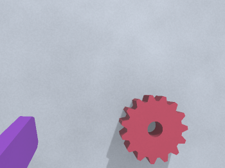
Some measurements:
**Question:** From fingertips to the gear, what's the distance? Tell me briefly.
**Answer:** 1.8 cm from the fingertips.

